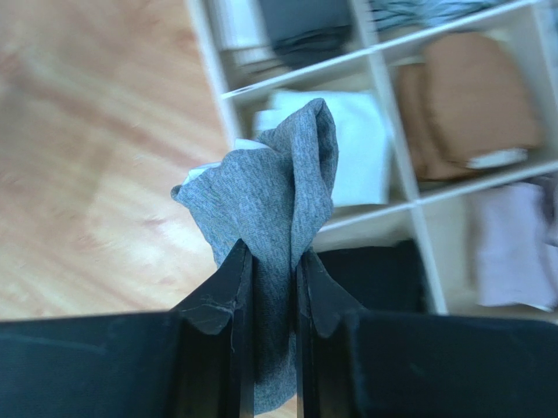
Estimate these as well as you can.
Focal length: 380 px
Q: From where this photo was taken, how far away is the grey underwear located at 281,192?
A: About 12.4 centimetres.
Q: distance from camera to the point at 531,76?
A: Approximately 25.3 centimetres.
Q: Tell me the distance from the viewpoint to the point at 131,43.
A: Looks like 31.9 centimetres.
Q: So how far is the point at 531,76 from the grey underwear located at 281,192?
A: 23.1 centimetres
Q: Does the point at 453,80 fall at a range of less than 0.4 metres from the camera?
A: Yes
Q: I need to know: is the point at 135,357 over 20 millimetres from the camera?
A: Yes
